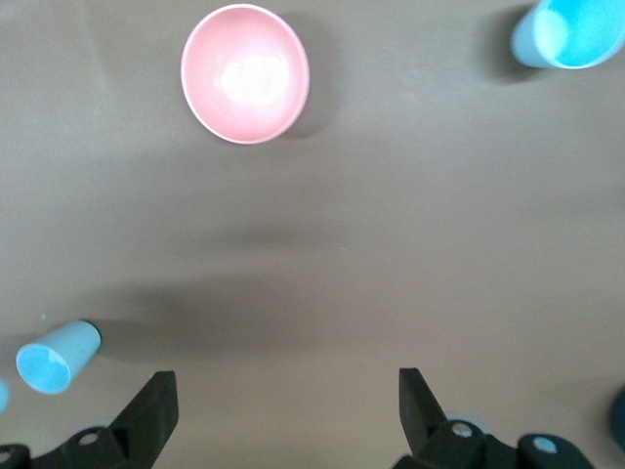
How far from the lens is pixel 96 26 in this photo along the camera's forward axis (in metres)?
0.441

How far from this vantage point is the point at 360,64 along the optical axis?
1.389 ft

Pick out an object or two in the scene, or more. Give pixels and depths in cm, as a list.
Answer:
- pink bowl [244,74]: 42.6 cm
- lone cup [566,31]: 38.5 cm

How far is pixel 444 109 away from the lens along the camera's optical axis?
42.8 cm

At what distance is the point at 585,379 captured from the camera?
51.4 centimetres

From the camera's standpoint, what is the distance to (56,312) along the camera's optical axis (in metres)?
0.579

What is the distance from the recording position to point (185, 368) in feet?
1.923

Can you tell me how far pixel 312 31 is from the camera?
0.418 metres

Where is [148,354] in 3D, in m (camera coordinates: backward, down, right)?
(-0.585, 0.184, -0.258)

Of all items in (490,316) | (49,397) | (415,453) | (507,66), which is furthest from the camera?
(49,397)

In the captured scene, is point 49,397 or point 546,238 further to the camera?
point 49,397

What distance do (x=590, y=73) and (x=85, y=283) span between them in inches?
27.49

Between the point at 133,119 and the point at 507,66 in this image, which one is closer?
the point at 507,66

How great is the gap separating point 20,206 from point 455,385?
66.9cm

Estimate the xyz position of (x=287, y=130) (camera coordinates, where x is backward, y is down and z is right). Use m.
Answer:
(-0.455, -0.127, -0.033)

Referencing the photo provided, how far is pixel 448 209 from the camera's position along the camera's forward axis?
0.462 meters

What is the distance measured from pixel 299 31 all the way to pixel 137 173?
0.271 m

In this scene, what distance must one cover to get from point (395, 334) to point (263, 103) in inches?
13.74
